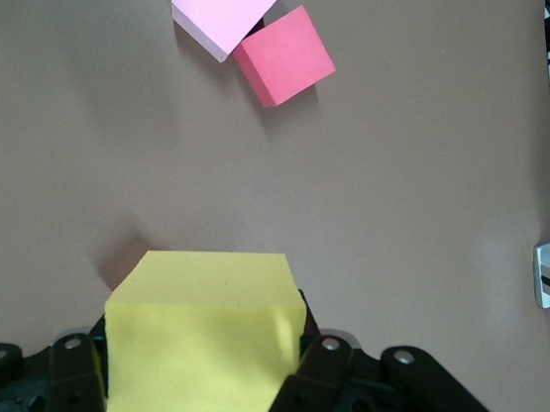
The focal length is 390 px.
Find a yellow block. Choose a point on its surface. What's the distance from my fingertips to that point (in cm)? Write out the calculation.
Where the fingertips would meet: at (211, 323), depth ≈ 16.4 cm
Yellow block: at (205, 325), depth ≈ 11.3 cm
Ahead = object depth - fingertip depth = 11.3 - 16.4 = -5.1 cm
Right of the fingertips ≈ 0.1 cm
Down from the fingertips ≈ -1.9 cm
Total distance = √(ahead² + right² + down²) = √((-5.1)² + 0.1² + (-1.9)²) = 5.4 cm
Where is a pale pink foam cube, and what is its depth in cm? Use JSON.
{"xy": [223, 0], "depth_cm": 29.7}
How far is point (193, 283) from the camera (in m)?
0.130
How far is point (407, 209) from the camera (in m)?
0.415
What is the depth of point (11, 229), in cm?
37.0
